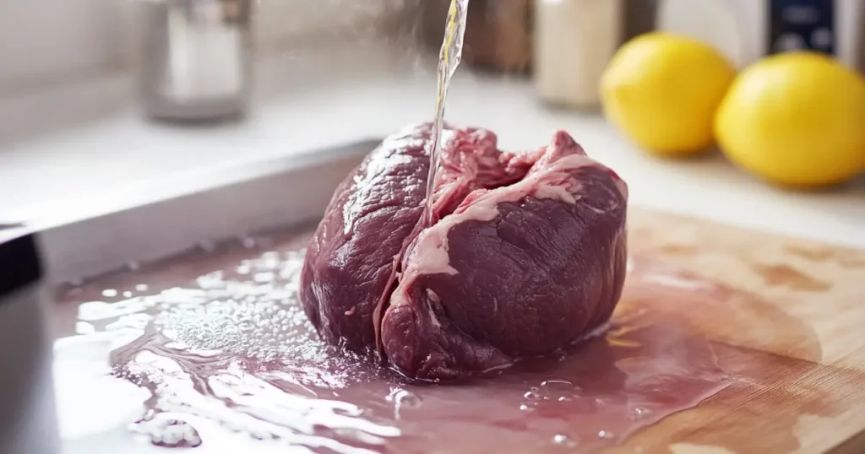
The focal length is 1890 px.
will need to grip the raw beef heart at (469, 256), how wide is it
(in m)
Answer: 0.135
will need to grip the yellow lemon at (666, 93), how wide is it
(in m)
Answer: 0.068
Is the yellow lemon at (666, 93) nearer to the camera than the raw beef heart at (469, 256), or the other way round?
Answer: raw beef heart
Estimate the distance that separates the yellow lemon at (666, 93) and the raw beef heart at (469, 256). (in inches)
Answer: 12.8
